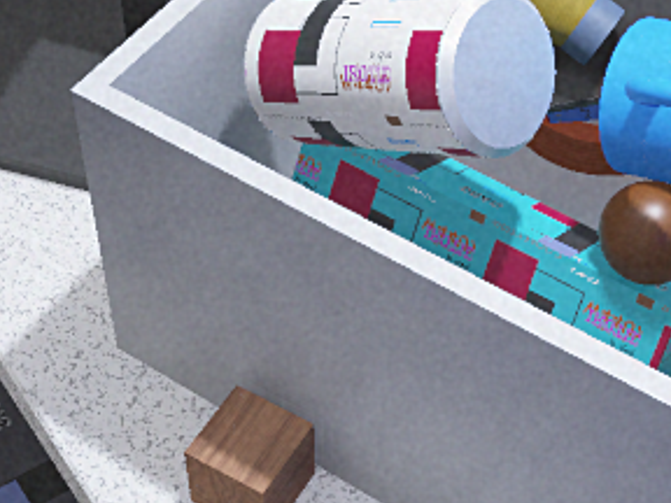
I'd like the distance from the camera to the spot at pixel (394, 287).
60.8 cm
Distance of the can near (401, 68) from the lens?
62.8 cm
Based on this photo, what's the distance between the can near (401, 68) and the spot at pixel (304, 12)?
7.1 cm
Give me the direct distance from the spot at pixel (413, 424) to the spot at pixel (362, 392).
2.5 cm
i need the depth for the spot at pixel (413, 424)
66.8 cm
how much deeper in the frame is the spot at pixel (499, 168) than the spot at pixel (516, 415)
22.9 cm
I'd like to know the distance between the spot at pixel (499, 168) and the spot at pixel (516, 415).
25.2 cm
